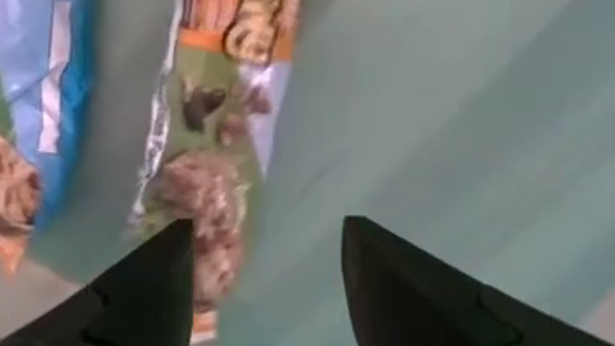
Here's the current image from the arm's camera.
The depth at the spot at 589,7 is 14.6 cm.
From the lens, the spot at 348,146 is about 15.4 cm away.
The estimated depth of the spot at 199,171 from the camera is 12.8 cm.
The distance of the spot at 258,302 from the spot at 228,257 is about 3.5 cm.
From the look of it, the spot at 258,302 is 16.9 cm from the camera.
The range from the camera to the spot at 437,120 is 15.3 cm.
The camera sees the spot at 138,75 at a depth of 14.5 cm.
The spot at 228,257 sits 14.0 cm from the camera.
